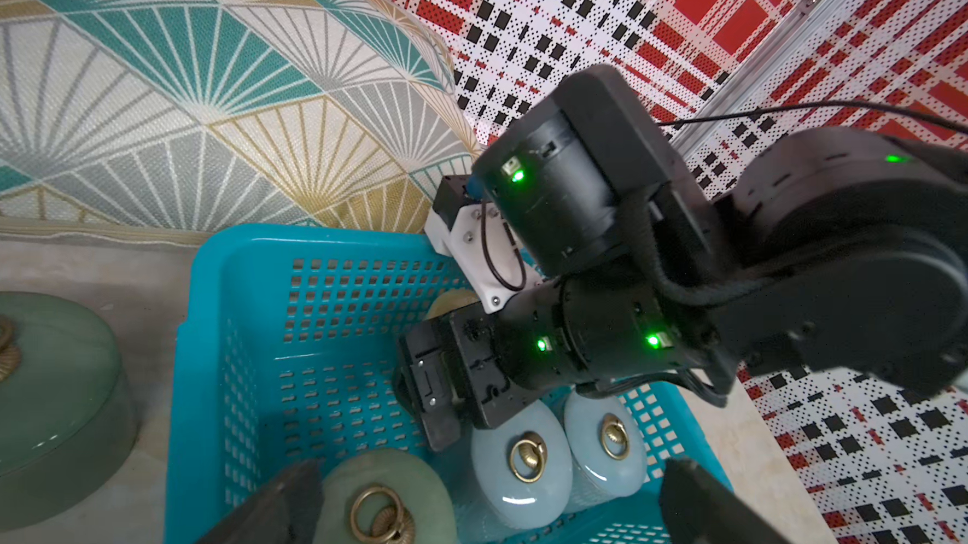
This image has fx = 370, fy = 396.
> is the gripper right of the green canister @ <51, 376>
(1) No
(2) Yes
2
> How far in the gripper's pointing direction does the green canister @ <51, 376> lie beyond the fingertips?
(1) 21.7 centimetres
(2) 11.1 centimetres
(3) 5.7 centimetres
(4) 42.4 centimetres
3
